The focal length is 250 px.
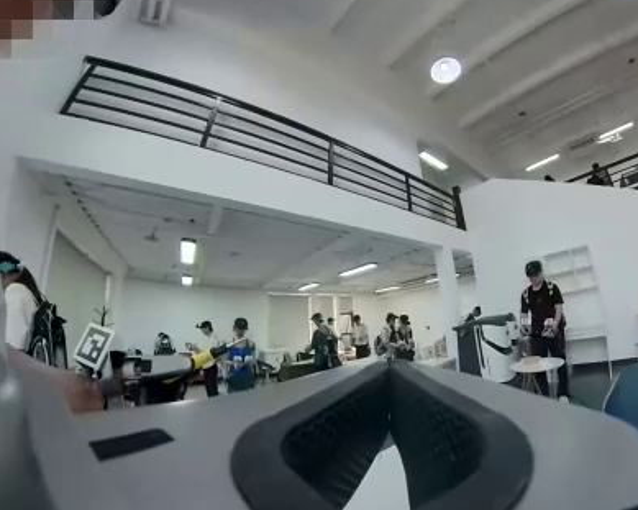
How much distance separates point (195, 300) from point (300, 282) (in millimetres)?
3069

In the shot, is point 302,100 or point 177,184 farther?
point 302,100

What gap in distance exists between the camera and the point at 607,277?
6.312 ft

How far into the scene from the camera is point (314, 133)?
10.584 feet

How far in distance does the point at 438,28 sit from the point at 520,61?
7.030ft

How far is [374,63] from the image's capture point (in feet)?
14.102

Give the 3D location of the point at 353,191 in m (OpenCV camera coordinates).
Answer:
(0.434, -0.848, 3.207)

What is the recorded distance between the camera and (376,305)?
7.327 m

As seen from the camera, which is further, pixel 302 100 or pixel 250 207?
pixel 302 100

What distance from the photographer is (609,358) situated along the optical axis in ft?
5.342

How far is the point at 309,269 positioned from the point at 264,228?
7.734 feet

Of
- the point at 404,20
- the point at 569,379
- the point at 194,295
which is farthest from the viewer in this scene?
the point at 194,295

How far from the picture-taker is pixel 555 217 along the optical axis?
2699 mm

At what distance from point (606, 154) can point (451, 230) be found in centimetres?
717.5

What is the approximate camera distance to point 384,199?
377.4 centimetres

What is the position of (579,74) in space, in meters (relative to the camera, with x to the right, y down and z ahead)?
(5.775, -4.359, 2.806)

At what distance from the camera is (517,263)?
3256 mm

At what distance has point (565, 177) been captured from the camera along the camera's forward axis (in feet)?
18.351

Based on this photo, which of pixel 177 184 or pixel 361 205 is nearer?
pixel 177 184

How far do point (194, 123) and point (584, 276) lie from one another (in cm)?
549.3

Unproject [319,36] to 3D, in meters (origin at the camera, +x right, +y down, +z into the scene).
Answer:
(-0.256, -3.992, 3.734)

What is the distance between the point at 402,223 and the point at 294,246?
1846 mm

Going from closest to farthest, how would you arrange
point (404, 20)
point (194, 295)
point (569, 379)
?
point (569, 379)
point (404, 20)
point (194, 295)
